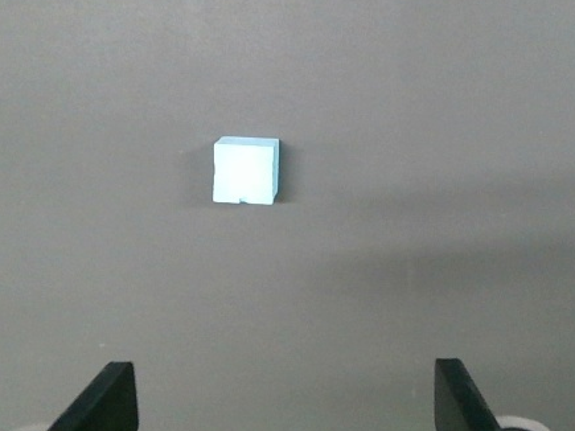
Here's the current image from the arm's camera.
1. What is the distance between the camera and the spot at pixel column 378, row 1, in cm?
It's roughly 51.9cm from the lens.
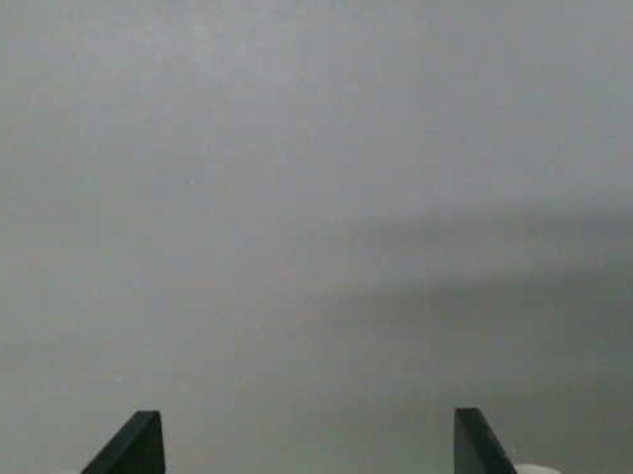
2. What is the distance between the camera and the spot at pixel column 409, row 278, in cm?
It's roughly 56.6cm from the lens.
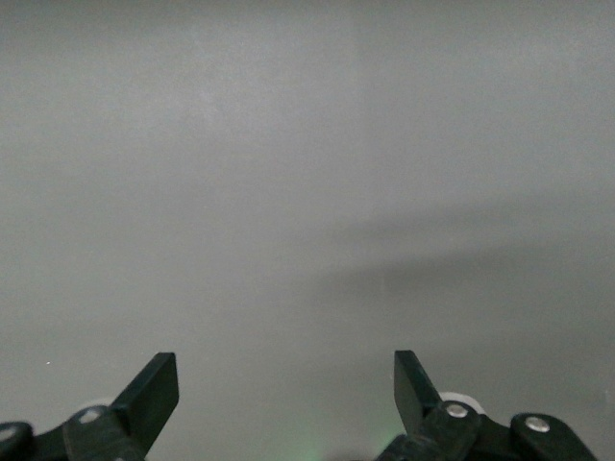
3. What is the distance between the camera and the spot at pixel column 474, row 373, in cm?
It's roughly 60.9cm from the lens.
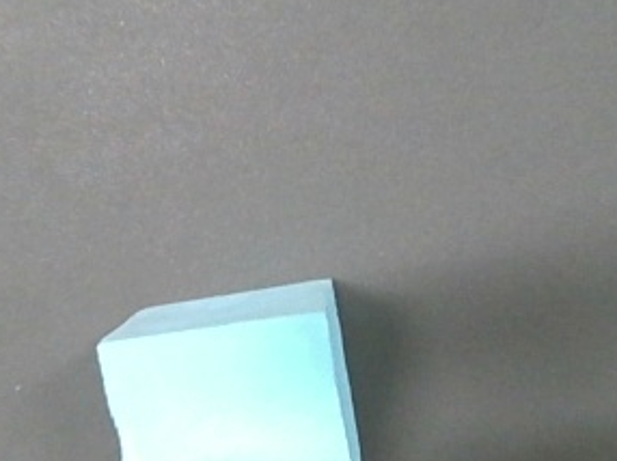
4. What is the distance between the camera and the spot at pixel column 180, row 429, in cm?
It's roughly 21.2cm from the lens.
